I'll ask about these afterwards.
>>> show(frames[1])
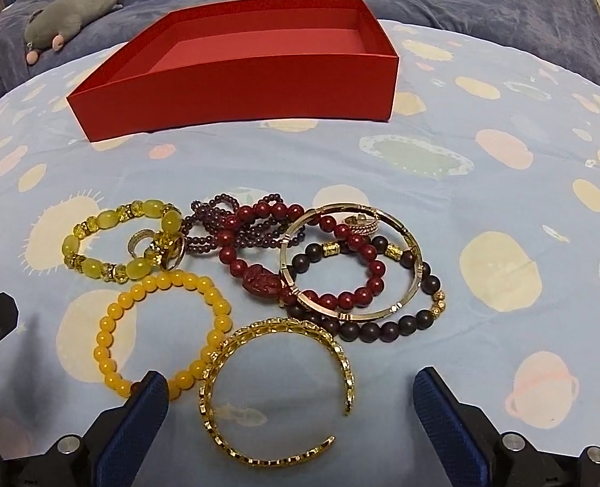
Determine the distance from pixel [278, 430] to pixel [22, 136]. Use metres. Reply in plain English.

Somewhere around 0.411m.

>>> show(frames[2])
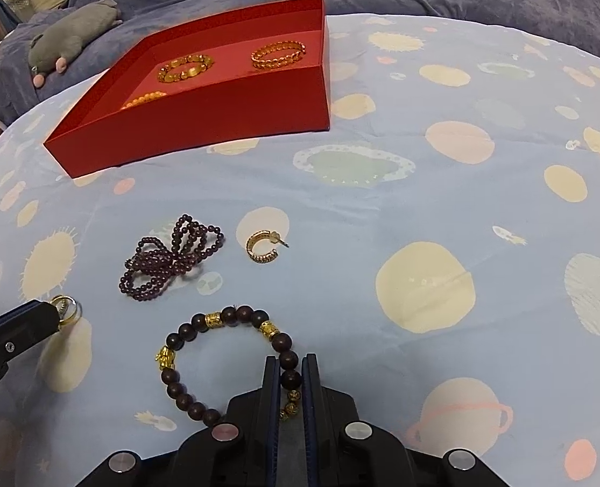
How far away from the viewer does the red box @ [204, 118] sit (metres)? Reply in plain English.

Roughly 0.212m.

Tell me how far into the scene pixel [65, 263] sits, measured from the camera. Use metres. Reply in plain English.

0.195m from the camera.

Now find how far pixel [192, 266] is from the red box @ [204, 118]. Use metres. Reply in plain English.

It's about 0.108m.

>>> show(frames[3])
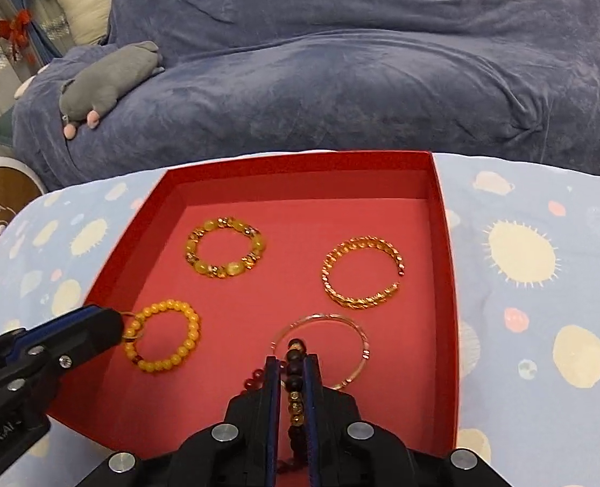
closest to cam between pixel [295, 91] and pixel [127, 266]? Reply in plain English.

Closer: pixel [127, 266]

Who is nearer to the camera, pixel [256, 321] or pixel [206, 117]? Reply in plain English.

Pixel [256, 321] is nearer the lens.

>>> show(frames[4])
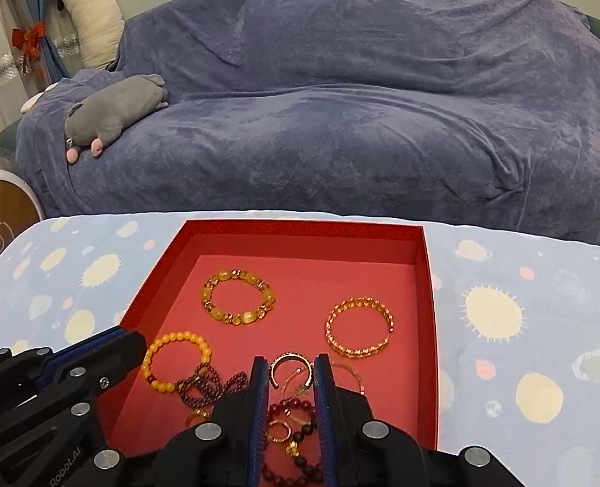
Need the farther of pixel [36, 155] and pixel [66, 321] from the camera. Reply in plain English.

The farther one is pixel [36, 155].

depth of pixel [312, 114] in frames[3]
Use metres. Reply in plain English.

The camera is 0.708m from pixel [312, 114] in frames[3].

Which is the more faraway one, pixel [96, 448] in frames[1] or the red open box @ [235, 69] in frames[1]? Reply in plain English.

The red open box @ [235, 69] in frames[1], I'd say.

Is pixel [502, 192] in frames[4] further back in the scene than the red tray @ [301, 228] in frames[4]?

Yes

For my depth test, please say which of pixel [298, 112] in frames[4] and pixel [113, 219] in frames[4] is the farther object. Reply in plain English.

Pixel [298, 112] in frames[4], by depth.

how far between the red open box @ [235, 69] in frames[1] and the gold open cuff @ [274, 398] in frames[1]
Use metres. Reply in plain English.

About 0.188m apart.

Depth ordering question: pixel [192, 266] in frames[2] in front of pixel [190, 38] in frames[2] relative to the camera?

Yes

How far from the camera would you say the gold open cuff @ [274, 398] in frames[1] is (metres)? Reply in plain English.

Close to 0.115m.

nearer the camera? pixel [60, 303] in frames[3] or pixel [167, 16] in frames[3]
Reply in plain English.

Pixel [60, 303] in frames[3], I think.

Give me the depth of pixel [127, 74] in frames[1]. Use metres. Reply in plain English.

It's about 0.272m away.

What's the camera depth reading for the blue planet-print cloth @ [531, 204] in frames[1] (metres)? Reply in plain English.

I'd estimate 0.172m.

